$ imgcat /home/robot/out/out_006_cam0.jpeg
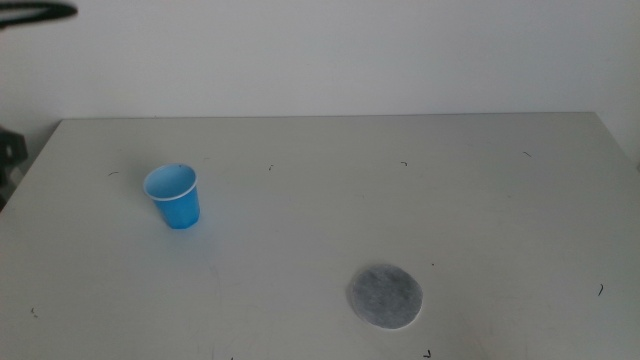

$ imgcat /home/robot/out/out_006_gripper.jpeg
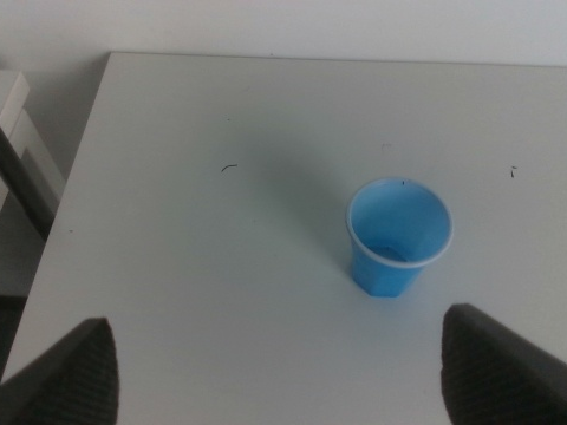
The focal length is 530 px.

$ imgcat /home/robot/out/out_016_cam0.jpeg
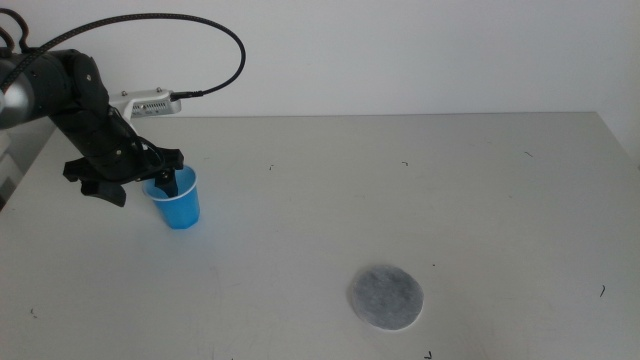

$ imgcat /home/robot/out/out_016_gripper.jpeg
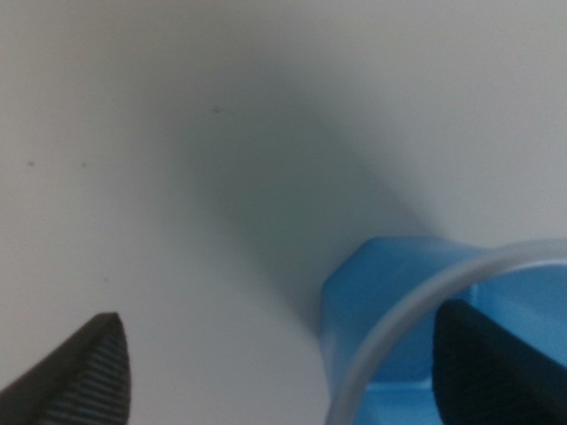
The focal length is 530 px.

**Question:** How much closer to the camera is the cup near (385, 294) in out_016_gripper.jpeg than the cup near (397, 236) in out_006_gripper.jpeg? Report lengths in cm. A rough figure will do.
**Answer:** 27 cm

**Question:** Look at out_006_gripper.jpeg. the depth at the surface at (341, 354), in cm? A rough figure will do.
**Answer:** 39 cm

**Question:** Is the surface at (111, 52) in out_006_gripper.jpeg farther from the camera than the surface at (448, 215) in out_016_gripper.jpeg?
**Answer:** yes

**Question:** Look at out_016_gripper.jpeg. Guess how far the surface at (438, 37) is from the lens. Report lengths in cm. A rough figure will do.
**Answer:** 16 cm

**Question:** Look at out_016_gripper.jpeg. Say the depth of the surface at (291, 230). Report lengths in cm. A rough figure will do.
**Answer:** 16 cm

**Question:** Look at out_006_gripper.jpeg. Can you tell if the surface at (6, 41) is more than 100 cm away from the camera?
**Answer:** no

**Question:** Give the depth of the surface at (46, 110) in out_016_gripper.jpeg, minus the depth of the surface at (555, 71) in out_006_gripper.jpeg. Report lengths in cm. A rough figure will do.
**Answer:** -42 cm

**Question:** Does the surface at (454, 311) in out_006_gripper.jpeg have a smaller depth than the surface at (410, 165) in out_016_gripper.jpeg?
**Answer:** yes

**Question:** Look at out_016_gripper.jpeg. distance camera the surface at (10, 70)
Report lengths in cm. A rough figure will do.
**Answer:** 15 cm

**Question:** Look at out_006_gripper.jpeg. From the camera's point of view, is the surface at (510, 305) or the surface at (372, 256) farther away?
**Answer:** the surface at (510, 305)

